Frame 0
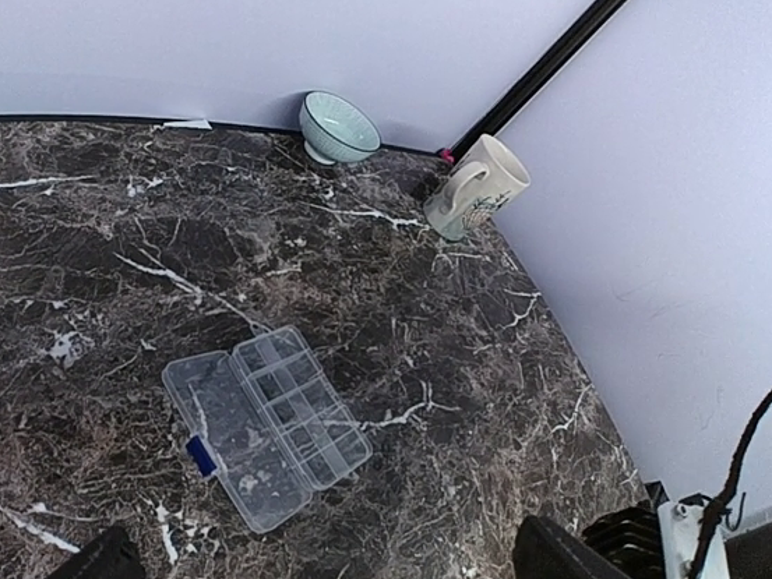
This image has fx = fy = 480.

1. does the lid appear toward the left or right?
left
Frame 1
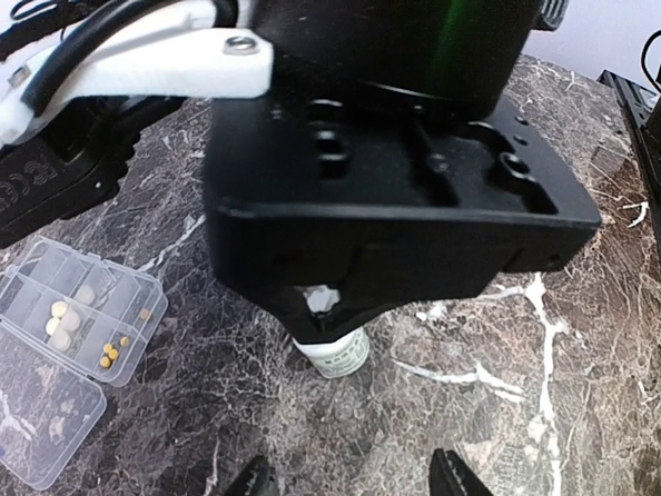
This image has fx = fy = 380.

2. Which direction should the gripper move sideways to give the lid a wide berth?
right
